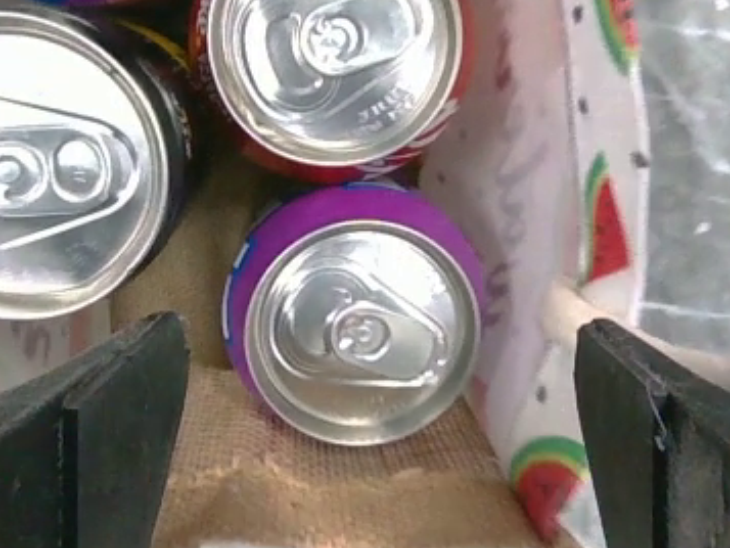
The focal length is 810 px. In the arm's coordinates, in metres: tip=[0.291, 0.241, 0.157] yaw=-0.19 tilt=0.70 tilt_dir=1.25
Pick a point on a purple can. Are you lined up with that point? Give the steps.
Purple can: at (352, 291)
Spot straight below the gripper: (382, 281)
Offset right in the picture ≈ -0.007 m
Offset up in the picture ≈ -0.002 m
Picture right, in the arm's axes = (cos(yaw), sin(yaw)) = (cos(-0.19), sin(-0.19)) = (0.982, -0.189)
Picture up, in the arm's axes = (-sin(yaw), cos(yaw)) = (0.189, 0.982)
Move = offset right * picture right + offset up * picture up = -0.007 * (0.982, -0.189) + (-0.002) * (0.189, 0.982) = (-0.007, -0.001) m
New position = tip + move = (0.291, 0.241) + (-0.007, -0.001) = (0.284, 0.240) m
Distance to move = sqrt((-0.007)^2 + (-0.001)^2) = 0.007 m
Lined up (within 0.02 m)? 0.007 < 0.02, so yes
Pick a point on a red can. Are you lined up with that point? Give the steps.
Red can: at (330, 29)
Spot straight below the gripper: (382, 281)
Offset right in the picture ≈ -0.011 m
Offset up in the picture ≈ 0.055 m
Picture right, in the arm's axes = (cos(yaw), sin(yaw)) = (cos(-0.19), sin(-0.19)) = (0.982, -0.189)
Picture up, in the arm's axes = (-sin(yaw), cos(yaw)) = (0.189, 0.982)
Move = offset right * picture right + offset up * picture up = -0.011 * (0.982, -0.189) + 0.055 * (0.189, 0.982) = (0.000, 0.056) m
New position = tip + move = (0.291, 0.241) + (0.000, 0.056) = (0.291, 0.297) m
Distance to move = sqrt(0.000^2 + 0.056^2) = 0.056 m
Lined up (within 0.02 m)? 0.056 >= 0.02, so no
